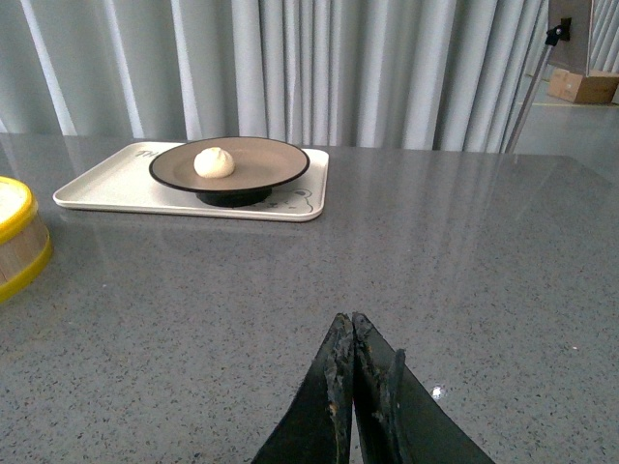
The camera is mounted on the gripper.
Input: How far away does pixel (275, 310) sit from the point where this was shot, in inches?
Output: roughly 14.0 in
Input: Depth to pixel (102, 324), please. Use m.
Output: roughly 0.334 m
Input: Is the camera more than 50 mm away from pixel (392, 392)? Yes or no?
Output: yes
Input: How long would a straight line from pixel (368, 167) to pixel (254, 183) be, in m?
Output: roughly 0.231 m
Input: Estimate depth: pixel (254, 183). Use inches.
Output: roughly 21.9 in
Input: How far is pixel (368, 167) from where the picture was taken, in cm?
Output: roughly 68.9 cm
